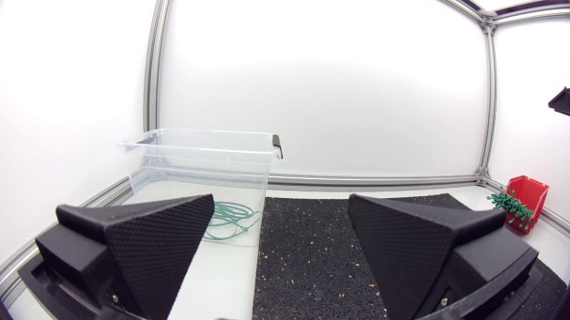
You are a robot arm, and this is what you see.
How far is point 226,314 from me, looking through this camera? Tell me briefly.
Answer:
Estimated at 20.4 centimeters.
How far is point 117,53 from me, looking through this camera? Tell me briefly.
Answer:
Estimated at 35.8 centimeters.
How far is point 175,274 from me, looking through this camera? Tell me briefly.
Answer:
Estimated at 6.8 centimeters.
